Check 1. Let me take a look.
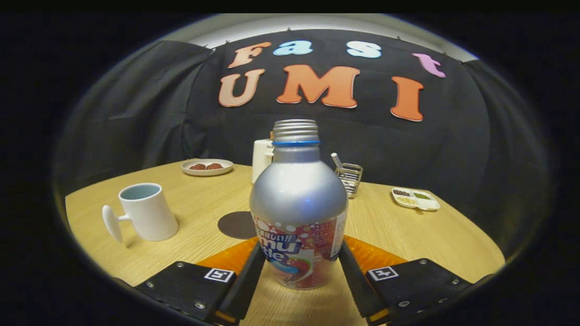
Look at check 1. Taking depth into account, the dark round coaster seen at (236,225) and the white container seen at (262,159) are 23.9 cm apart.
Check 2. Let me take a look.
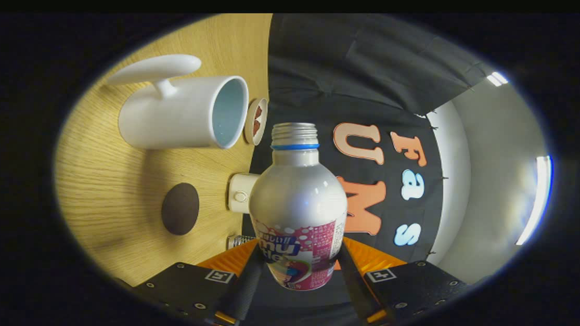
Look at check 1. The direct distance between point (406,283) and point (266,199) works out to 9.5 cm.
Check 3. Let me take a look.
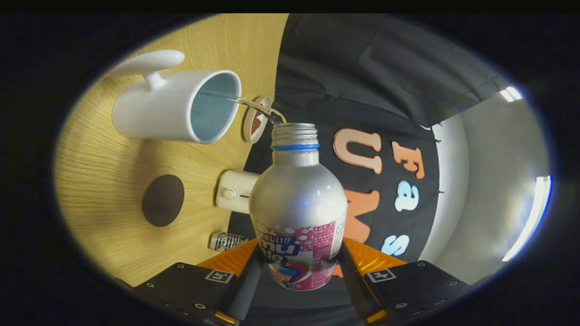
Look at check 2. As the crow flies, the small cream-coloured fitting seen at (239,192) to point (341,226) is 35.2 cm.
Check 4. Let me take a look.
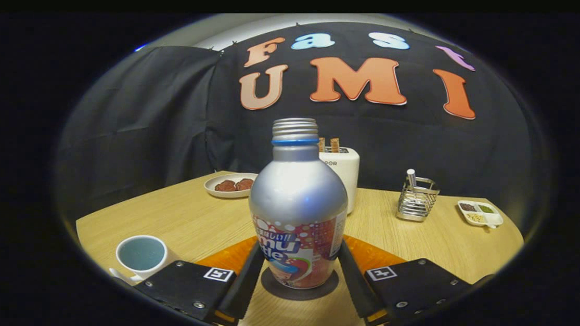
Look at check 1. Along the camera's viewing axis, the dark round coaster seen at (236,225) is 25.6 cm out.
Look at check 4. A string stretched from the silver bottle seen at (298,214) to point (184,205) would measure 45.0 cm.
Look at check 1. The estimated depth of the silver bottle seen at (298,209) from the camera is 8.9 cm.
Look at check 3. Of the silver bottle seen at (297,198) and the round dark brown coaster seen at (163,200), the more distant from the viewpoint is the round dark brown coaster.
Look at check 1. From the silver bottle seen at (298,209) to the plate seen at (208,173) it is 52.1 cm.
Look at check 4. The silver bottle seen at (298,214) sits 8.8 cm from the camera.
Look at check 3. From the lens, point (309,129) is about 10.0 cm away.
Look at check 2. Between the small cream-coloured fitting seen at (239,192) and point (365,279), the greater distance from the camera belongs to the small cream-coloured fitting seen at (239,192).
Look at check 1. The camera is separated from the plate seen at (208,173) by 52.7 cm.
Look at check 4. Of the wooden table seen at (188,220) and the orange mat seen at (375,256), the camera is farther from the wooden table.
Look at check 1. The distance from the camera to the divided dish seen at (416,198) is 42.4 cm.
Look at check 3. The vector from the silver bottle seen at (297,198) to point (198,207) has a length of 32.7 cm.
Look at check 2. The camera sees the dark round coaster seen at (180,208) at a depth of 20.9 cm.
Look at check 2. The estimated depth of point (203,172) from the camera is 28.6 cm.
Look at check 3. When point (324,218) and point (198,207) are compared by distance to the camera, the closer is point (324,218).
